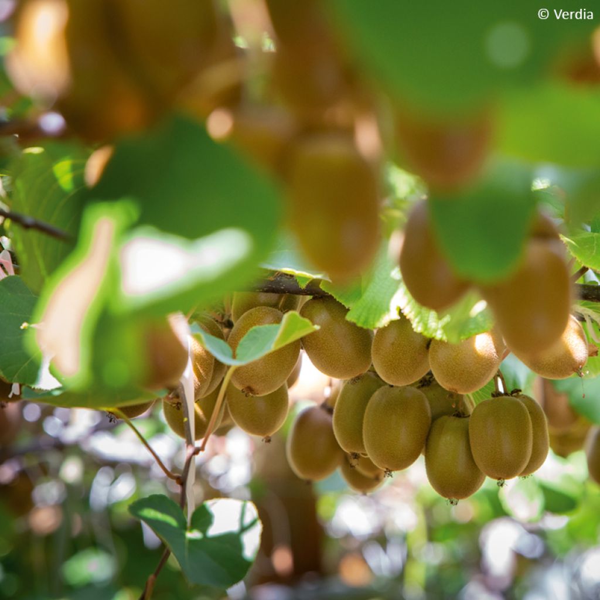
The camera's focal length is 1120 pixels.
How long is it, the ripe kiwi fruit at pixel column 334, row 204?
Options: 3cm | 2cm | 7cm | 12cm
7cm
how wide would u say the ripe kiwi fruit at pixel column 334, row 204 is
Options: 7cm | 4cm | 2cm
4cm
Along the viewing direction, how far away is the ripe kiwi fruit at pixel column 334, row 204?
Options: 49cm | 95cm
49cm
